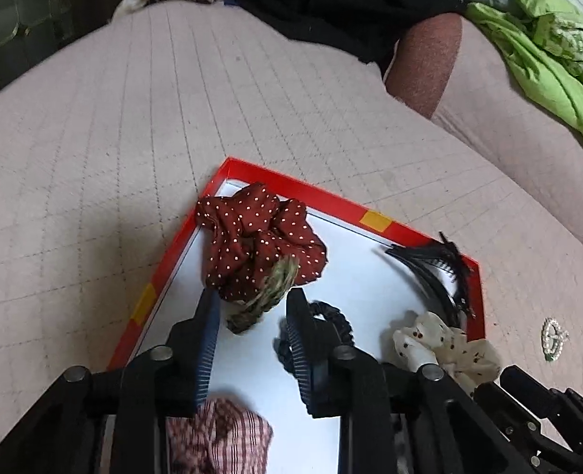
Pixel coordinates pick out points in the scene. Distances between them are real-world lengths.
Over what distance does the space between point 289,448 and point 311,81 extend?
0.430 metres

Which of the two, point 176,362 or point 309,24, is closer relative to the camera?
point 176,362

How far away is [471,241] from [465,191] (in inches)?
3.64

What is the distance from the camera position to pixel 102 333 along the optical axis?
156 mm

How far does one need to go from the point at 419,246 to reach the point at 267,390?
168mm

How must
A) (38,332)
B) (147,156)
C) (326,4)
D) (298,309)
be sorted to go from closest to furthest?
(298,309), (38,332), (147,156), (326,4)

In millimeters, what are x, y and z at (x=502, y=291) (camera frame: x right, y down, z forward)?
(265, 70, 291)

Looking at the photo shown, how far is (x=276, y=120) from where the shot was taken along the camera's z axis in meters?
0.318

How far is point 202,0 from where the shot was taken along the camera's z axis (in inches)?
17.48

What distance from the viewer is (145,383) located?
63 mm

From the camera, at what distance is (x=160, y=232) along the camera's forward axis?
0.683ft

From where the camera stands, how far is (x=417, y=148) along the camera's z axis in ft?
1.264

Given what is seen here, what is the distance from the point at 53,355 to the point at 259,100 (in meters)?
0.339

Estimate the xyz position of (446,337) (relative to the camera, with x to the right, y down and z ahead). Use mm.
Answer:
(121, 78, 194)

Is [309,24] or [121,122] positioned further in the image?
[309,24]

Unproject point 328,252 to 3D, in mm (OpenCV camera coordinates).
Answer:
(30, 13, 235)

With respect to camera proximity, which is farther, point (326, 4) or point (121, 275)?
point (326, 4)

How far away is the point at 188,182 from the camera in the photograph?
240 millimetres

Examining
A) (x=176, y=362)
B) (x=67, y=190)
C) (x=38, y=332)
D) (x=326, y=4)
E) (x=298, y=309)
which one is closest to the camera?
(x=176, y=362)

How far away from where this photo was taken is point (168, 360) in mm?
73

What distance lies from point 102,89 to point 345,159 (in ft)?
1.032

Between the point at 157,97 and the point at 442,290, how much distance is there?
0.358 meters

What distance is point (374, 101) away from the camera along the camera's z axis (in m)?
0.422
